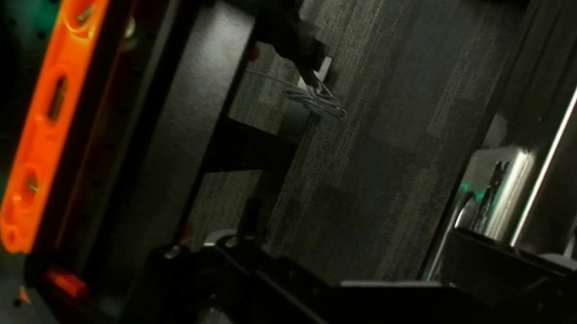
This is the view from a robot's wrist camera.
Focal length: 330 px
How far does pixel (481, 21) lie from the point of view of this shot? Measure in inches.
about 36.4 in
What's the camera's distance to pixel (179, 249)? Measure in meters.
about 0.109 m
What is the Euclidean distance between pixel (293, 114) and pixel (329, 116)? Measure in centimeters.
about 11.7 cm
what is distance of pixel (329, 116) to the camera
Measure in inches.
about 39.9 in
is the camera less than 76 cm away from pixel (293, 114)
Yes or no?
no
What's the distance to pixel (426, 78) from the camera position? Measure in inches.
about 37.7 in
